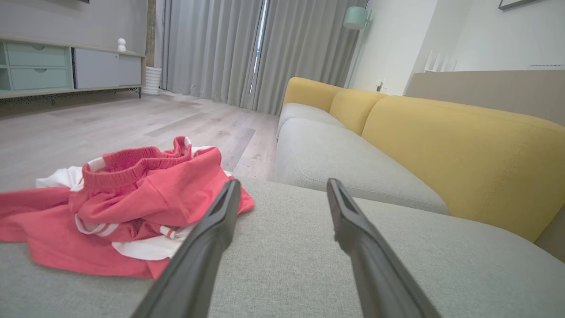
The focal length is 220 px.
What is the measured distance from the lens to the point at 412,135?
1066 mm

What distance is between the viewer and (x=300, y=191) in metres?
0.467

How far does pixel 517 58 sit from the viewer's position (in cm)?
114.3

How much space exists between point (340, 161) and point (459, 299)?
545 mm

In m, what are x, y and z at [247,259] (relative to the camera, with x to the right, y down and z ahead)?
(-0.042, 0.108, 0.256)

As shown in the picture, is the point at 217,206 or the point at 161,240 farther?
the point at 161,240

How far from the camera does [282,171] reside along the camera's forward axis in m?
0.838

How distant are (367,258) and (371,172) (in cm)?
73.8

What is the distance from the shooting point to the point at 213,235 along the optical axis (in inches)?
2.80

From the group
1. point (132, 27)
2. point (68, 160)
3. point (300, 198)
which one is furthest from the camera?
point (132, 27)

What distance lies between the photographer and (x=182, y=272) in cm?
6.0

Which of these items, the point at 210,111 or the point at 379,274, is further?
the point at 210,111

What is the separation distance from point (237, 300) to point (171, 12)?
164.06 inches

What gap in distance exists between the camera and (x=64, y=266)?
0.197 metres

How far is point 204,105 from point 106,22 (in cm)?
132.5

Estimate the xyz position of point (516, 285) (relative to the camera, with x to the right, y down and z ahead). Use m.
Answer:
(0.367, 0.183, 0.314)

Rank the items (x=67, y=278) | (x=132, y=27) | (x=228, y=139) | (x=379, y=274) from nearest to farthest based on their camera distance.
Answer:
(x=379, y=274), (x=67, y=278), (x=228, y=139), (x=132, y=27)

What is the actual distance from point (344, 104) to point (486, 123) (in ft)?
5.260

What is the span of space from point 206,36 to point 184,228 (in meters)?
3.841

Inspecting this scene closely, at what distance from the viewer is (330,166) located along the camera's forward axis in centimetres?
71.9

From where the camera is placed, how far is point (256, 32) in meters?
3.269

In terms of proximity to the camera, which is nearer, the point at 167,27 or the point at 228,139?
the point at 228,139

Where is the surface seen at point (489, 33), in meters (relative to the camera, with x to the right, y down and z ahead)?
(1.384, -0.903, 1.356)
